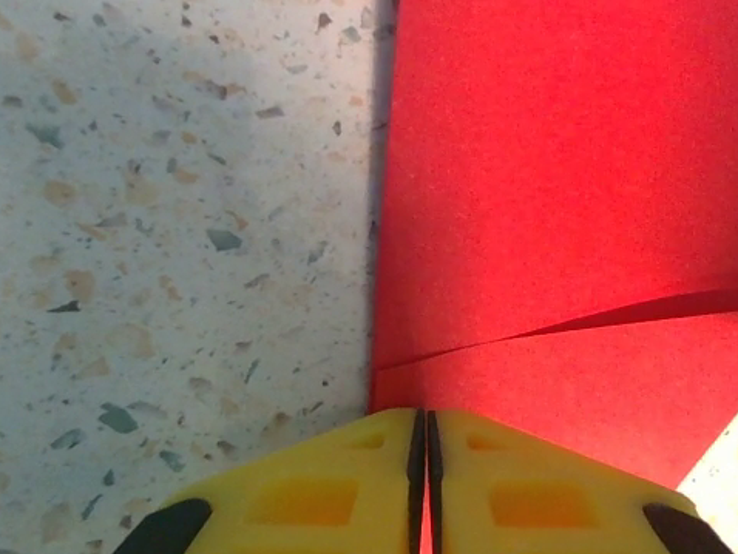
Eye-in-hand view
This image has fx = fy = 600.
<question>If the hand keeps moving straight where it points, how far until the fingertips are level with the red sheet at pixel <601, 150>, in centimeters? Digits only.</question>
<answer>2.9</answer>
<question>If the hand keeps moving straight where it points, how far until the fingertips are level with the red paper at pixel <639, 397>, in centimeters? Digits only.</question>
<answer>2.0</answer>
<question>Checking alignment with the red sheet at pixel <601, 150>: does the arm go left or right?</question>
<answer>right</answer>
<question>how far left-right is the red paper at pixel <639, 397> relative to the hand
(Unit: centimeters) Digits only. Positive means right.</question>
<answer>4.1</answer>
